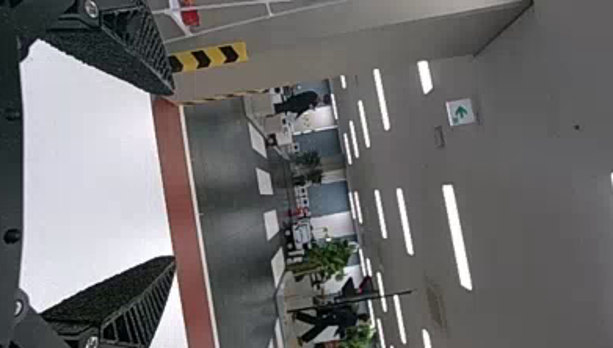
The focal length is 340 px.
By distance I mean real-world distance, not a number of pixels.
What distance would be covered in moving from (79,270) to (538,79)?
8.932 feet

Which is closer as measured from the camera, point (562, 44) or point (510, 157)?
point (562, 44)

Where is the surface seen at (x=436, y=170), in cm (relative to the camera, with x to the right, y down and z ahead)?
(171.5, -5.0, 446.9)

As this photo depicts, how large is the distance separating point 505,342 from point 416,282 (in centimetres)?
307.1

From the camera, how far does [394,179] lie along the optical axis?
688.3 cm

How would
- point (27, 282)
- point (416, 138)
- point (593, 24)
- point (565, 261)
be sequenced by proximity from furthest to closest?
point (416, 138)
point (565, 261)
point (593, 24)
point (27, 282)

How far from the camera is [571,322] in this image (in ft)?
7.733

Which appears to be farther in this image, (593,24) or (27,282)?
(593,24)

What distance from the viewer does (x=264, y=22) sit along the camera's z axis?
2234 millimetres

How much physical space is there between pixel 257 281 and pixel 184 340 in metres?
4.778

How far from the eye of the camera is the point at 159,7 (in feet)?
7.483

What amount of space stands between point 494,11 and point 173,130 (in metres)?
2.591

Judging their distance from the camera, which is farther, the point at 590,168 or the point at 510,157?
the point at 510,157

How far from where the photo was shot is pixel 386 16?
220.6cm

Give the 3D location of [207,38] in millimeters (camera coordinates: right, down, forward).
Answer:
(-649, -893, 2236)

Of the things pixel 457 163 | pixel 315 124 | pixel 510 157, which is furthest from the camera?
pixel 315 124

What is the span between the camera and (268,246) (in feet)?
21.879

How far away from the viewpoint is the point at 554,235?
2.388 metres

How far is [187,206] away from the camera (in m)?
2.969

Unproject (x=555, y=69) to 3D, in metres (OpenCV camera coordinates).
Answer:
(1.556, -0.650, 2.098)

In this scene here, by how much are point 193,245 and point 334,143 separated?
779.2 cm

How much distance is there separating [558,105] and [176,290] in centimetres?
245.9

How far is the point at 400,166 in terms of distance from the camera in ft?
20.563
